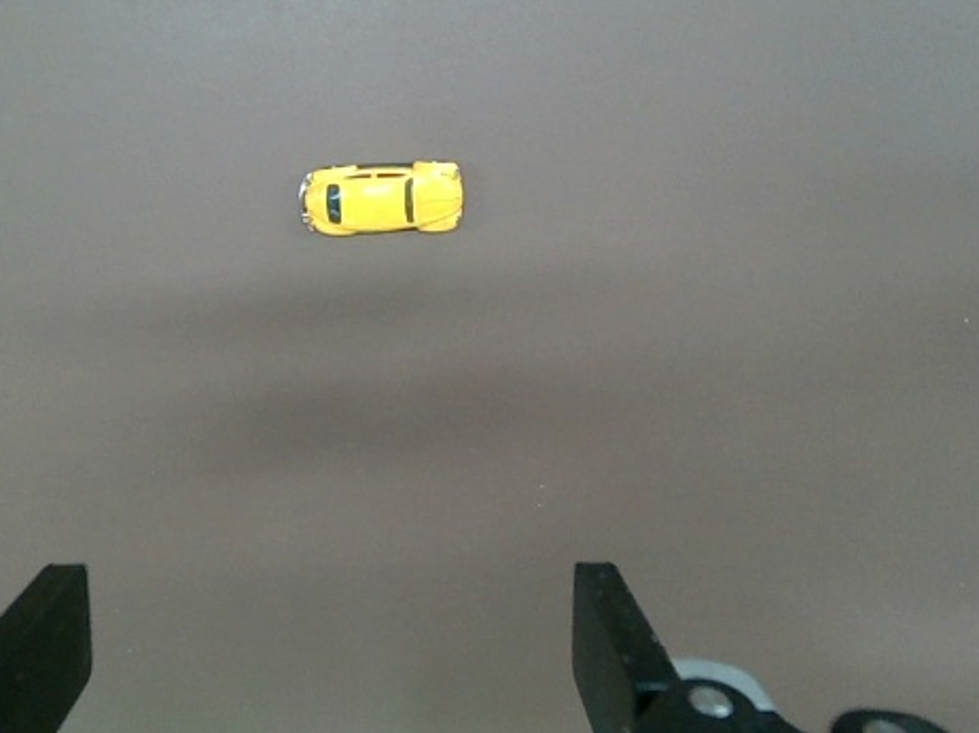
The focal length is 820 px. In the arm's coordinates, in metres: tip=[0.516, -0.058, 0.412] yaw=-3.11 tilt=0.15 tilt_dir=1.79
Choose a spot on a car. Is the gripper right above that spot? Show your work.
Car: at (344, 198)
Spot straight below the gripper: (353, 226)
Error right in the picture ≈ -0.005 m
Error up in the picture ≈ 0.018 m
Picture right, in the arm's axes = (cos(yaw), sin(yaw)) = (cos(-3.11), sin(-3.11)) = (-1.000, -0.032)
Picture up, in the arm's axes = (-sin(yaw), cos(yaw)) = (0.032, -1.000)
Move = error right · picture right + error up · picture up = -0.005 · (-1.000, -0.032) + 0.018 · (0.032, -1.000) = (0.006, -0.018) m
New position = tip + move = (0.516, -0.058) + (0.006, -0.018) = (0.522, -0.076) m
Length of the move = √(0.006² + (-0.018)²) = 0.019 m
Lined up (within 0.02 m)? 0.019 < 0.02, so yes
